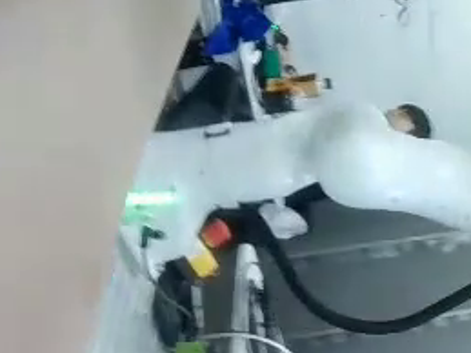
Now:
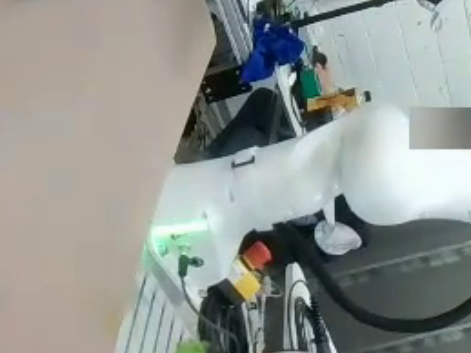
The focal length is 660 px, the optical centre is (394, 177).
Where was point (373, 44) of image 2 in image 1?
[336, 30]
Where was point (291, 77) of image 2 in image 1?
[255, 55]
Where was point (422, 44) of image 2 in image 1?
[387, 37]
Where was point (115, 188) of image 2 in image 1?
[102, 154]
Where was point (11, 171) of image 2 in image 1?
[8, 127]
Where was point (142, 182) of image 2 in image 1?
[127, 151]
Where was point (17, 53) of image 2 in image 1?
[23, 2]
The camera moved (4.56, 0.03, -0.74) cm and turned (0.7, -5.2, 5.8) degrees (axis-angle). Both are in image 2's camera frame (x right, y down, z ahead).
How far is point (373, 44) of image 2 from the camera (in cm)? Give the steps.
Match in image 1: (336, 30)
Lens distortion: small
With the camera's turn undone = (336, 30) rotated by (-0.7, 5.2, -5.8) degrees = (382, 43)
Disparity in x = 382 − 373 = 9 px, too small to triangulate
Depth ≈ 388.2 cm
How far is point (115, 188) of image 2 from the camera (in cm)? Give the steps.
Match in image 1: (102, 154)
Lens distortion: too large to triangulate
Depth ≈ 52.2 cm
